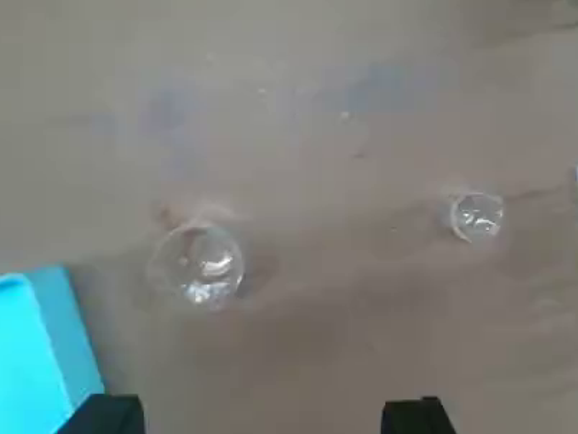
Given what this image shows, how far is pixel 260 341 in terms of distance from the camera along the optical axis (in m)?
0.589

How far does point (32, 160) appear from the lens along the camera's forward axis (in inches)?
22.03

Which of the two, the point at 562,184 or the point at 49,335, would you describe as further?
the point at 562,184

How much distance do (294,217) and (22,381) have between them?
13.22 inches

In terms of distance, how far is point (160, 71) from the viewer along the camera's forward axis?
1.809 feet

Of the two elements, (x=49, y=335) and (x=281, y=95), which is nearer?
(x=49, y=335)

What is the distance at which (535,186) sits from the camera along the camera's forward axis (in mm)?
575

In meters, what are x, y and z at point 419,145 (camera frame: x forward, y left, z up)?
(0.567, -0.133, 0.072)

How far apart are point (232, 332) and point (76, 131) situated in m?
0.257

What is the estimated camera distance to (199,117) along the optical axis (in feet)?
1.831

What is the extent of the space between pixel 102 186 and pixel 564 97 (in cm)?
47.8

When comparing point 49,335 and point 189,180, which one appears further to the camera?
point 189,180

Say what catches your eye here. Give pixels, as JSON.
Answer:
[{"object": "larger beaker", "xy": [199, 263]}, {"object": "smaller beaker", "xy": [472, 217]}]

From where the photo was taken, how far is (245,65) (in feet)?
1.813

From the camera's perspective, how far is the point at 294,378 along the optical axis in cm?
59.5

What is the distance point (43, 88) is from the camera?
551mm

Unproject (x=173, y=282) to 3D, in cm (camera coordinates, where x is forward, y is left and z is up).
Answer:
(57.7, 11.9, -6.8)

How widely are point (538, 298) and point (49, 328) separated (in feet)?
1.620
